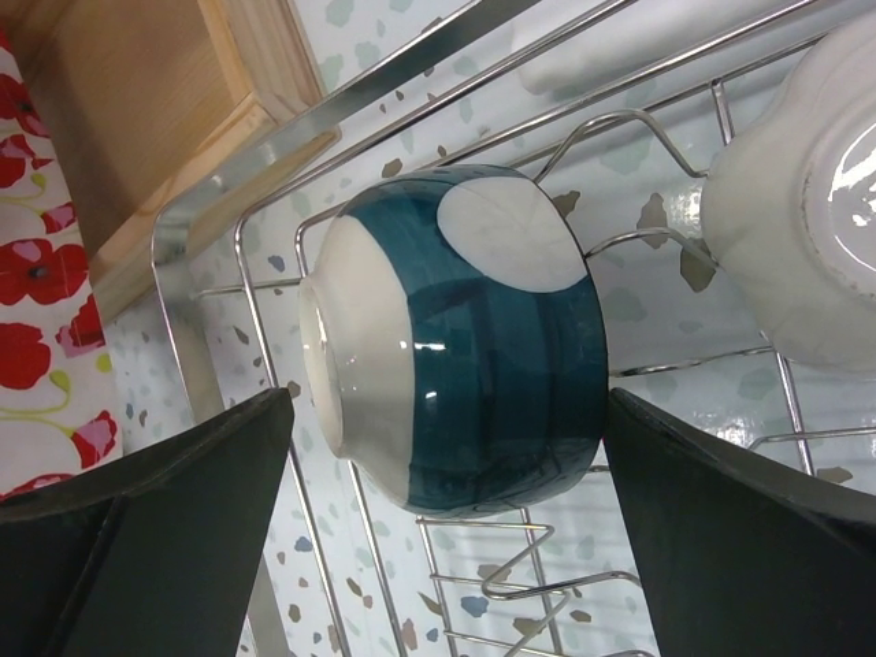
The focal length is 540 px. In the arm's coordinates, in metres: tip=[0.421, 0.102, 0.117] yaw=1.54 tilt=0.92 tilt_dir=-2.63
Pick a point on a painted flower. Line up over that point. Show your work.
Painted flower: at (25, 359)
Going straight down, the gripper lands at: (443, 401)
Error right in the picture: about -0.251 m
Error up in the picture: about -0.009 m, ignoring height (the point only appears above the landing spot because of the viewpoint)
Picture right, in the arm's axes = (cos(yaw), sin(yaw)) = (cos(1.54), sin(1.54)) = (0.031, 1.000)
Picture up, in the arm's axes = (-sin(yaw), cos(yaw)) = (-1.000, 0.031)
Move = error right * picture right + error up * picture up = -0.251 * (0.031, 1.000) + (-0.009) * (-1.000, 0.031) = (0.001, -0.251) m
Target = tip + move = (0.421, 0.102) + (0.001, -0.251) = (0.422, -0.149) m
Distance to move = sqrt(0.001^2 + (-0.251)^2) = 0.251 m
Already lined up (within 0.02 m)? 0.251 >= 0.02, so no
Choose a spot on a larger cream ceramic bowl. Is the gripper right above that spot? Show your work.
Larger cream ceramic bowl: at (455, 336)
Going straight down, the gripper lands at: (443, 401)
Error right in the picture: about 0.015 m
Error up in the picture: about 0.021 m
Picture right, in the arm's axes = (cos(yaw), sin(yaw)) = (cos(1.54), sin(1.54)) = (0.031, 1.000)
Picture up, in the arm's axes = (-sin(yaw), cos(yaw)) = (-1.000, 0.031)
Move = error right * picture right + error up * picture up = 0.015 * (0.031, 1.000) + 0.021 * (-1.000, 0.031) = (-0.021, 0.016) m
Target = tip + move = (0.421, 0.102) + (-0.021, 0.016) = (0.400, 0.118) m
Distance to move = sqrt((-0.021)^2 + 0.016^2) = 0.026 m
Lined up (within 0.02 m)? 0.026 >= 0.02, so no
